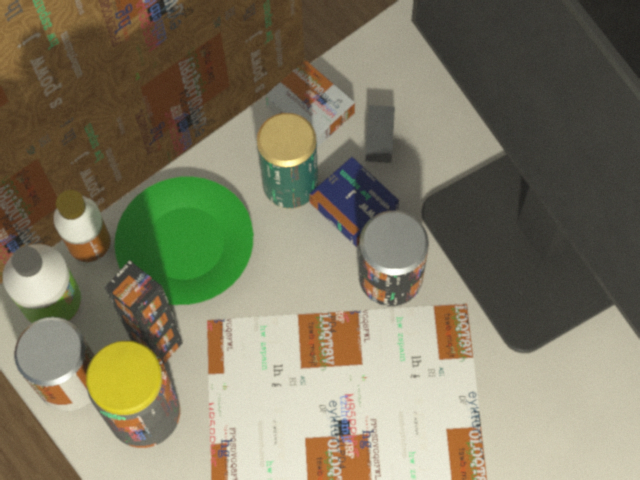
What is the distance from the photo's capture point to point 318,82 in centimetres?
149.3

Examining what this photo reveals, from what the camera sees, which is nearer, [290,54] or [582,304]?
[582,304]

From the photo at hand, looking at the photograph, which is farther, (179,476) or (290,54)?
(290,54)

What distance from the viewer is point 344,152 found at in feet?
4.887

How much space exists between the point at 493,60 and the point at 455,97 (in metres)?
0.279

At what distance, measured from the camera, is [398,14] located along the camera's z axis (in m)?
1.563

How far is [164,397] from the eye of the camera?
125.6 cm

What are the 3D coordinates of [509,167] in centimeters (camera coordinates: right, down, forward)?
(22.4, -8.6, 146.8)

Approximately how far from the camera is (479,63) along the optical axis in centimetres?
127.5

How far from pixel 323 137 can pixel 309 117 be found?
3.0cm

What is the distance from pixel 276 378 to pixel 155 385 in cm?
19.2

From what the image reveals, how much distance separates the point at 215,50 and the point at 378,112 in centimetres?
67.5

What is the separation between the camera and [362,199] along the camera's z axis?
1434 millimetres

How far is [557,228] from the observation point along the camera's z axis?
4.371ft

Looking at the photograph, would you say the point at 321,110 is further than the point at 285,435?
Yes

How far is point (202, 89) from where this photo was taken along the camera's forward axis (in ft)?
7.086

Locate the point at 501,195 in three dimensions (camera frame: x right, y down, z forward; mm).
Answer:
(213, -52, 1454)
